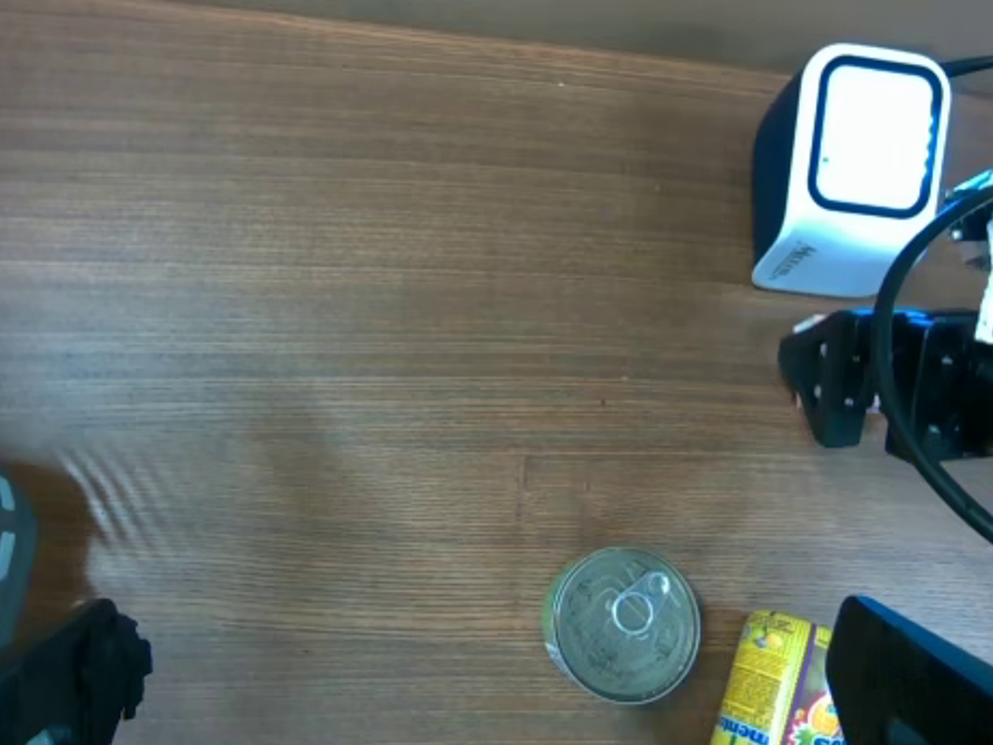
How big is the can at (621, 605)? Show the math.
True size ≈ 7.5 cm
Edges: (621, 547), (621, 703)
Apparent size = 703 - 547 = 156 px
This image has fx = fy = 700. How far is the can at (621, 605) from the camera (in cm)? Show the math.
Depth = focal length × true size / apparent size = 700 × 7.5 / 156 = 33.7 cm
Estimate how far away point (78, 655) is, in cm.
8.4
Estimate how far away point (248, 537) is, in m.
0.369
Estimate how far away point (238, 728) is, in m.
0.345
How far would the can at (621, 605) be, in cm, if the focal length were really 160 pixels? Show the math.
Depth = focal length × true size / apparent size = 160 × 7.5 / 156 = 7.7 cm
